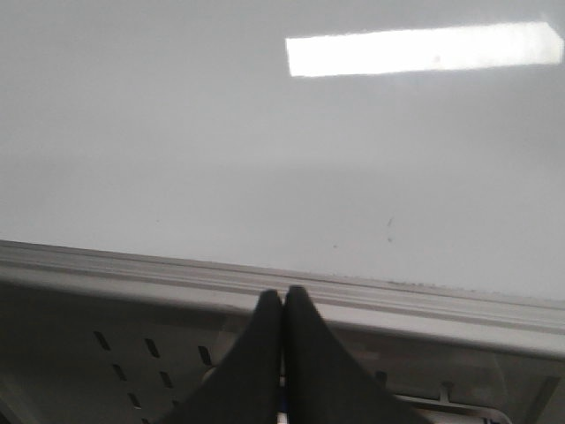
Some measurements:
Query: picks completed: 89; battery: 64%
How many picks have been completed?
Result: 89 picks
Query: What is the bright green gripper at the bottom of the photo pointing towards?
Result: The gripper at the bottom is black, not green, and it points up towards the pale, empty surface.
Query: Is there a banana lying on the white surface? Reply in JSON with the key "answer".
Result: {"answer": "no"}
Query: How far into the scene is the spot at x=283, y=277, counting from the camera? Give it in centimetres. A rough figure will do. Leave out the unit.
Result: 19
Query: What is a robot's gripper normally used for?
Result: Grasping and holding objects
